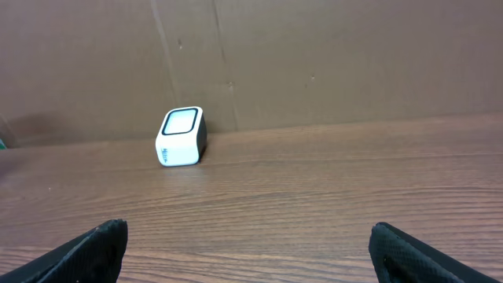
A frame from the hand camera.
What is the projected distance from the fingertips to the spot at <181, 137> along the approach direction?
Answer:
Approx. 396 mm
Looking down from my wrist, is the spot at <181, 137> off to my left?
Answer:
Yes
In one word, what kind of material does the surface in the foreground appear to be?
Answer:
Wood
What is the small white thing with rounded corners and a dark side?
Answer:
It looks like a small white box-shaped object with a pale blue-grey panel on top, but its exact purpose isn't clear.
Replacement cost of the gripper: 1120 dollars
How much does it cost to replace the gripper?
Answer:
Replacing the gripper costs 1120 dollars.
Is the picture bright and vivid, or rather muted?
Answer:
It is rather muted, with soft, dim lighting and dull colours.
